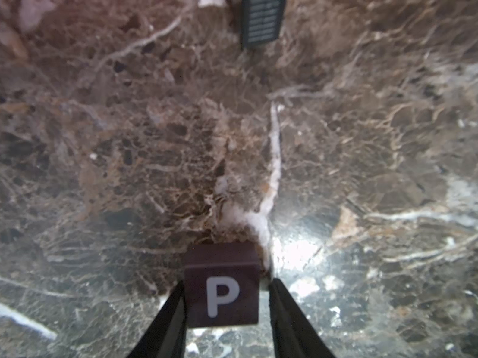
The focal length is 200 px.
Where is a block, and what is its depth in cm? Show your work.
Position in the image: (222, 267)
Edge pixels: (184, 286), (259, 283)
Size in pixels = sqrt((259 - 184)**2 + (286 - 283)**2) = 75 px
True size ~ 2.9 cm
Depth = focal length * true size / size in pixels = 200 * 2.9 / 75 = 7.7 cm
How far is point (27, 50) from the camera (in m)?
0.07
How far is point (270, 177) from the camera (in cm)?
8.5
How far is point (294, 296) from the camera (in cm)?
10.0
